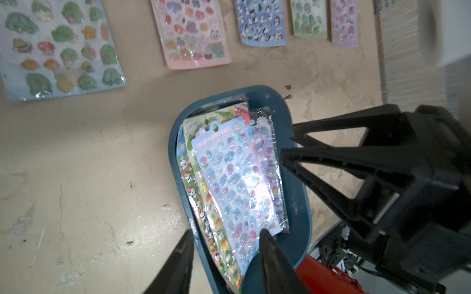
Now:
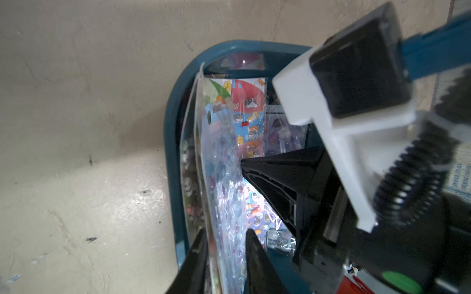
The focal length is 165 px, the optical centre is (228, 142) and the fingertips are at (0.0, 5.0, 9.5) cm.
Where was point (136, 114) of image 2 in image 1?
[159, 153]
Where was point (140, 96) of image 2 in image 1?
[161, 141]
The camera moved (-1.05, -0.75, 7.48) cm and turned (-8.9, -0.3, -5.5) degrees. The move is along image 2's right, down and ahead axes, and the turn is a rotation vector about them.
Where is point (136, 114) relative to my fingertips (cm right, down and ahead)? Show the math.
Match in image 1: (159, 153)
Lens distortion: small
With the camera's turn undone = (159, 153) rotated by (8.9, 0.3, 5.5) degrees = (160, 121)
Shift in x = 160 − 136 = 24 px
Pixels from centre = 160 − 228 = -68 px
Depth = (focal length × move right − pixels from centre × move ahead) / shift = (165 × (-1.05) − (-68) × 7.48) / 24 = (-173.25 − (-508.64)) / 24 = 335.39 / 24 = 14.0 cm
Right of the camera = (x − centre x) × depth / focal length = (136 − 228) × 14.0 / 165 = -7.8 cm
Down from the camera = (y − centre y) × depth / focal length = (114 − 142) × 14.0 / 165 = -2.4 cm
From the fingertips = (right, down, depth) − fingertips = (-7.8, -2.4, 14.0) − (0.0, 5.0, 9.5) = (-7.8, -7.4, 4.5) cm
Would closing now pinch that exact spot? no
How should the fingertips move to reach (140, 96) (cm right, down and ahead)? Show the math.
Match in image 1: (161, 141)
Lens distortion: small
With the camera's turn undone = (161, 141) rotated by (8.9, 0.3, 5.5) degrees = (163, 109)
Shift in x = 163 − 140 = 23 px
Pixels from centre = 163 − 228 = -65 px
Depth = (focal length × move right − pixels from centre × move ahead) / shift = (165 × (-1.05) − (-65) × 7.48) / 23 = (-173.25 − (-486.2)) / 23 = 312.95 / 23 = 13.6 cm
Right of the camera ≈ -7.2 cm
Down from the camera ≈ -3.6 cm
From the fingertips = (right, down, depth) − fingertips = (-7.2, -3.6, 13.6) − (0.0, 5.0, 9.5) = (-7.2, -8.6, 4.1) cm
Would closing now pinch that exact spot? no
